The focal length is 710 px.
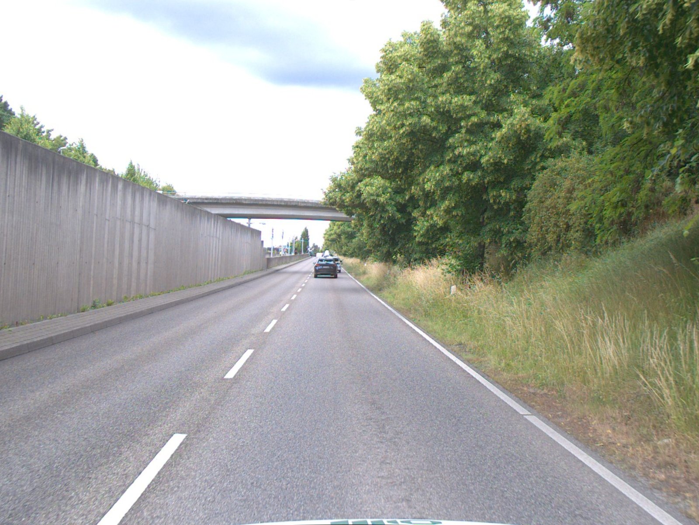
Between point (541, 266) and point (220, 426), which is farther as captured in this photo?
point (541, 266)

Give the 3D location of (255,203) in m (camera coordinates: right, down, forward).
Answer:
(-8.56, -5.16, 64.48)

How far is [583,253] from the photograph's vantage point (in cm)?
1601

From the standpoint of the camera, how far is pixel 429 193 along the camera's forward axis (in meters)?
21.8

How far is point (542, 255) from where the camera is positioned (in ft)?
56.9

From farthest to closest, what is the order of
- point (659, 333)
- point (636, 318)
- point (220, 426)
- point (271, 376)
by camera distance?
1. point (636, 318)
2. point (271, 376)
3. point (659, 333)
4. point (220, 426)

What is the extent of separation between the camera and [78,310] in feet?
53.6

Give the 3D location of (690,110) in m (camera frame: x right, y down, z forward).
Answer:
(3.92, -1.66, 8.10)

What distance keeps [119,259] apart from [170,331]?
5.47 m

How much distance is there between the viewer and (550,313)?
1257 centimetres

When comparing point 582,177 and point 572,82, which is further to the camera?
point 582,177

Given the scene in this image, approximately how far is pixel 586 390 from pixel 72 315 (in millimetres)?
11581

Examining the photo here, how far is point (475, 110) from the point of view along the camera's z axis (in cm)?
1945

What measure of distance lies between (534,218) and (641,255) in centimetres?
540

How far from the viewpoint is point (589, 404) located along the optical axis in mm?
7617

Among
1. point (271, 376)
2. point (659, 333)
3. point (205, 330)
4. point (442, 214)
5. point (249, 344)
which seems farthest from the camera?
point (442, 214)

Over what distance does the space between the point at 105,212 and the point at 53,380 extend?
9849 mm

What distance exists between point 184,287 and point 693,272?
21.3 meters

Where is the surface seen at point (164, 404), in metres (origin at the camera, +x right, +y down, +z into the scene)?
(-1.97, 1.44, 7.55)

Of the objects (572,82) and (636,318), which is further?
(572,82)

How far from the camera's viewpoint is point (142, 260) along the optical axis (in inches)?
861

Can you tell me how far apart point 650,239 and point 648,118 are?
5.19 metres

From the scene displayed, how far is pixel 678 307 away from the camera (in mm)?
9661
